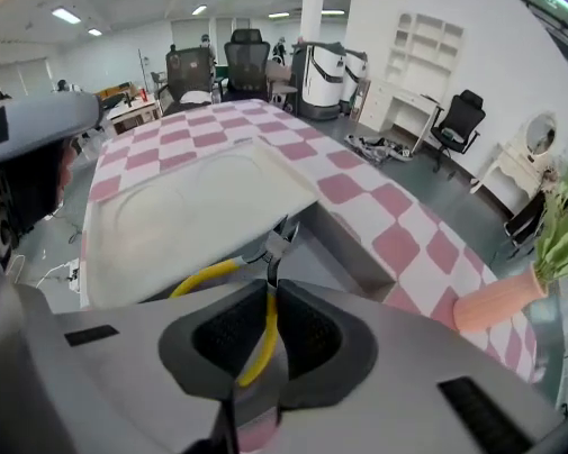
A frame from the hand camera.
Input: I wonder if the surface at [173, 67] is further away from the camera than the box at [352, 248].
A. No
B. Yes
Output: B
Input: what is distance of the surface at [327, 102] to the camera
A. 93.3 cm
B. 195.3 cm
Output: B
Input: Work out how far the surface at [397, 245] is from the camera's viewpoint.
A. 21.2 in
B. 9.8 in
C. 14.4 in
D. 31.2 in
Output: B
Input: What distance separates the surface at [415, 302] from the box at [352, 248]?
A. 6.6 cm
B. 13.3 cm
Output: B
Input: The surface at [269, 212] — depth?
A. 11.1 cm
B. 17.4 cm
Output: B
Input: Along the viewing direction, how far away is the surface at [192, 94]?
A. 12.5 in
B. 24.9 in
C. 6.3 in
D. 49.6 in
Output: D
